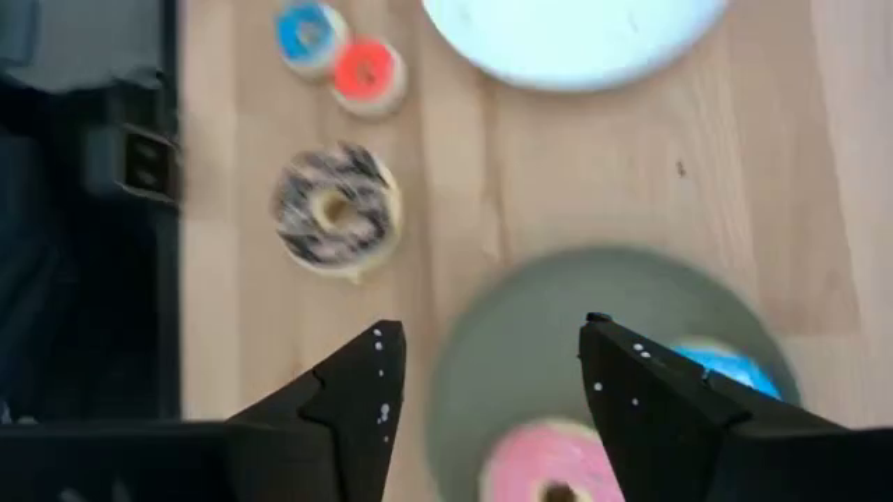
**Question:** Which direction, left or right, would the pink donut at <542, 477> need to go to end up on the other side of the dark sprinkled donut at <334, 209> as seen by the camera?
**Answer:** left

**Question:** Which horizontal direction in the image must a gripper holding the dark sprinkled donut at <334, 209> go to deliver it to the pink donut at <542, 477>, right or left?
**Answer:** right

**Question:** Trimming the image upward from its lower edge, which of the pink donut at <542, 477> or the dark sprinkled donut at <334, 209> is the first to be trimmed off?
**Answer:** the pink donut

